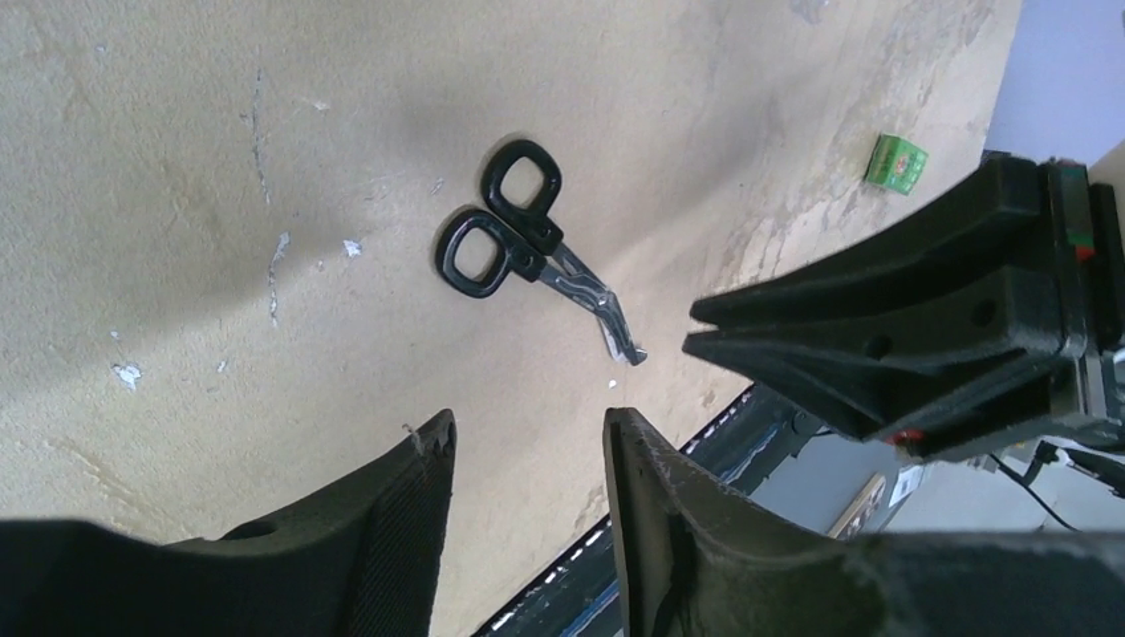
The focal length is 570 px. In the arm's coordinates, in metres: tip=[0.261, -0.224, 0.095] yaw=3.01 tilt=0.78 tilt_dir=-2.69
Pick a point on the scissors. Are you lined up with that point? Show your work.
Scissors: pixel (522, 228)
Spot straight below the gripper: (397, 316)
Offset right in the image ≈ 0.053 m
Offset up in the image ≈ 0.024 m
Image right, in the arm's axes = (cos(yaw), sin(yaw)) = (cos(3.01), sin(3.01)) = (-0.991, 0.131)
Image up, in the arm's axes = (-sin(yaw), cos(yaw)) = (-0.131, -0.991)
Move = offset right * image right + offset up * image up = 0.053 * (-0.991, 0.131) + 0.024 * (-0.131, -0.991) = (-0.056, -0.017) m
New position = tip + move = (0.261, -0.224) + (-0.056, -0.017) = (0.205, -0.241) m
Length of the move = sqrt((-0.056)^2 + (-0.017)^2) = 0.059 m
Lined up (within 0.02 m)? 0.059 >= 0.02, so no
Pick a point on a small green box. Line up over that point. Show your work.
Small green box: pixel (896, 165)
Spot straight below the gripper: (397, 316)
Offset right in the image ≈ 0.376 m
Offset up in the image ≈ 0.020 m
Image right, in the arm's axes = (cos(yaw), sin(yaw)) = (cos(3.01), sin(3.01)) = (-0.991, 0.131)
Image up, in the arm's axes = (-sin(yaw), cos(yaw)) = (-0.131, -0.991)
Move = offset right * image right + offset up * image up = 0.376 * (-0.991, 0.131) + 0.020 * (-0.131, -0.991) = (-0.375, 0.029) m
New position = tip + move = (0.261, -0.224) + (-0.375, 0.029) = (-0.114, -0.195) m
Length of the move = sqrt((-0.375)^2 + 0.029^2) = 0.376 m
Lined up before moving (within 0.02 m)? 0.376 >= 0.02, so no
